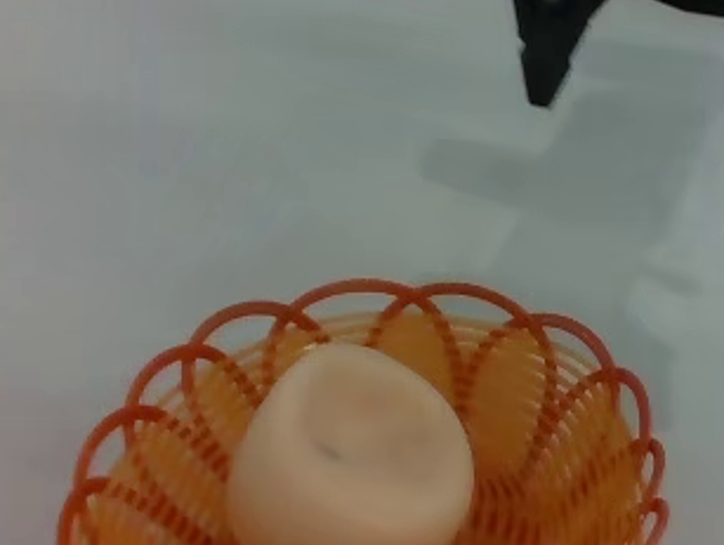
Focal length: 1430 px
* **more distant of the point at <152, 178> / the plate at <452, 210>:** not in this picture
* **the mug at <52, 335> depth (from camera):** not visible
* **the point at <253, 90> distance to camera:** 65.4 cm
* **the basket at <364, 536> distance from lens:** 33.7 cm
